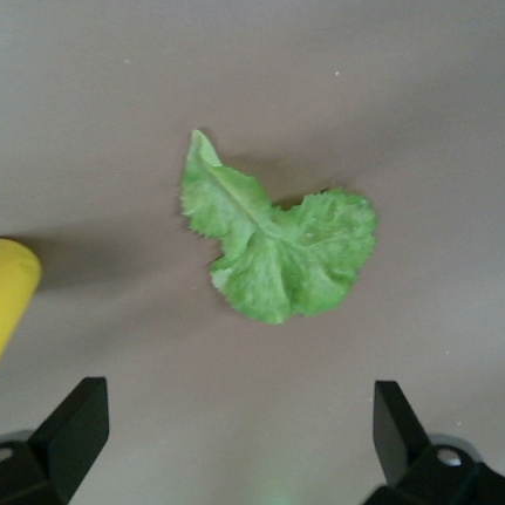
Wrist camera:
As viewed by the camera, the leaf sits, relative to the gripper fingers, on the right.
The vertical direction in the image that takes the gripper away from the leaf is down.
